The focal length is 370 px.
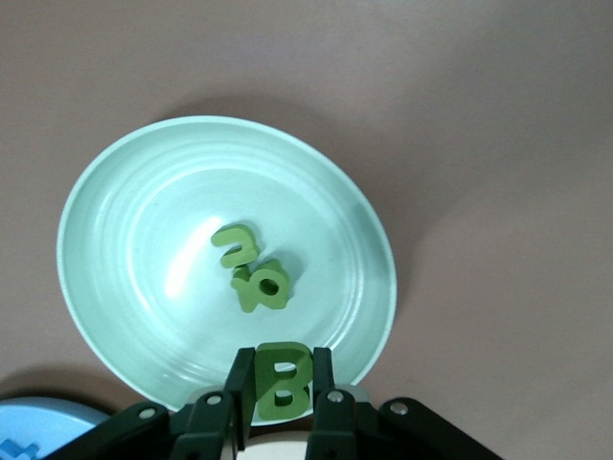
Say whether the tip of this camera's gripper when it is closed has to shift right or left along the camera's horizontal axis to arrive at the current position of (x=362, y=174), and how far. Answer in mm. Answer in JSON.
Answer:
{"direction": "right", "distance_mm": 42}

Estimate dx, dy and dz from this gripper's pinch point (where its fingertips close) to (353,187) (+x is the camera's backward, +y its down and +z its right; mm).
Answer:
(-33, -83, 35)

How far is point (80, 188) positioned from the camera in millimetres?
199

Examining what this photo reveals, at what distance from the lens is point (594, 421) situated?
0.249m

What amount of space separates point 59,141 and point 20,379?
194 mm

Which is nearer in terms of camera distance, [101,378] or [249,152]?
[249,152]

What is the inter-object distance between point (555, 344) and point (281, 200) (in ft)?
0.650

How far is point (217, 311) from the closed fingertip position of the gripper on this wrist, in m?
0.098

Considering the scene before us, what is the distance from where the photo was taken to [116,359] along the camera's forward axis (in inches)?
9.23

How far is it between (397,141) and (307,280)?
10.0 centimetres

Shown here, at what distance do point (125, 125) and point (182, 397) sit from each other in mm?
178

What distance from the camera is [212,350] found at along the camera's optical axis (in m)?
0.255

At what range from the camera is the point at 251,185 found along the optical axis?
0.220 metres

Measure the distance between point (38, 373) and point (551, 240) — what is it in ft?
1.230

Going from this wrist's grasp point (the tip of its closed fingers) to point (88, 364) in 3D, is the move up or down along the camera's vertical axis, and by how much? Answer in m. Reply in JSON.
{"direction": "down", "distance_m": 0.042}

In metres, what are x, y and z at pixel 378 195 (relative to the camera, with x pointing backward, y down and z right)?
(-0.220, -0.022, 0.041)

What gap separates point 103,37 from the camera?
0.211 meters

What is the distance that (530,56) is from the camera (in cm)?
19.3

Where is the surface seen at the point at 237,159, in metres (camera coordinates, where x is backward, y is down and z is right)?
(-0.212, -0.041, -0.041)

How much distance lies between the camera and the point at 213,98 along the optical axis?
0.215m

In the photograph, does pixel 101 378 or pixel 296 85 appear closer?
pixel 296 85

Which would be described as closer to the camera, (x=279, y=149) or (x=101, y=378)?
(x=279, y=149)

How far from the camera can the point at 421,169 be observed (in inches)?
8.42

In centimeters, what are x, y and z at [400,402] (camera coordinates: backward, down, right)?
(-10.9, 5.1, 2.7)

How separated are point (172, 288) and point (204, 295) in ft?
0.071
